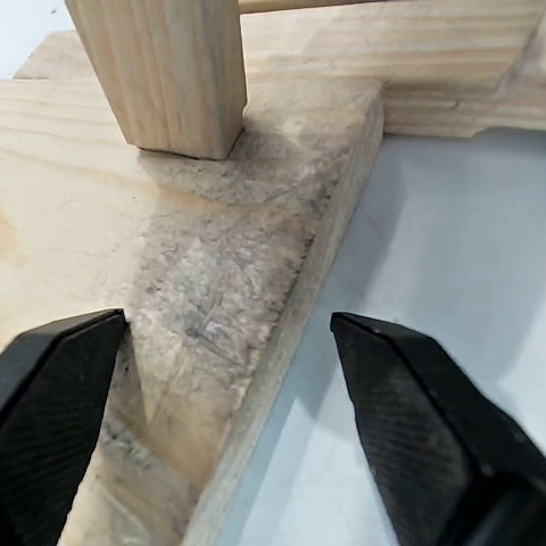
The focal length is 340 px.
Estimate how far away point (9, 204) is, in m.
0.138
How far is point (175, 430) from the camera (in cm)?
8.2
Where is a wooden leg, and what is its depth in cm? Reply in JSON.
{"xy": [165, 56], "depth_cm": 9.1}
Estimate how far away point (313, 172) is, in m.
0.099
